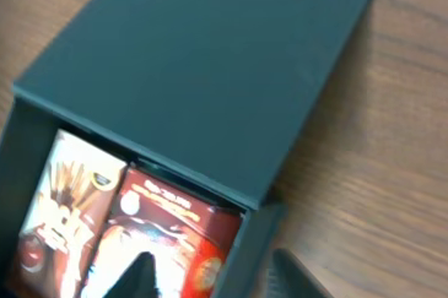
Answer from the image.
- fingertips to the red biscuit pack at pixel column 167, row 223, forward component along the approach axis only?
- Approximately 11.6 cm.
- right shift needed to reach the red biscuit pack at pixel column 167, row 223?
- no
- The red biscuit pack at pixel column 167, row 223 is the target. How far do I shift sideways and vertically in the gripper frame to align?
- Left by 2.3 cm, then down by 7.2 cm.
